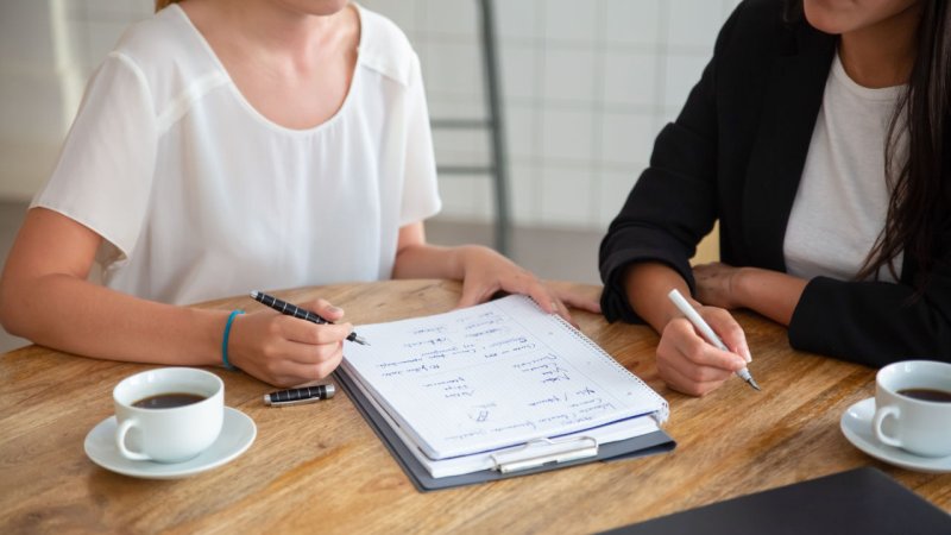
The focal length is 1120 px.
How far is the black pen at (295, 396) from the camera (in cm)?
127.1
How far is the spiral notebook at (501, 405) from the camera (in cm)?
125.8
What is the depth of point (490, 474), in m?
1.153
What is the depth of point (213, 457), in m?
1.115
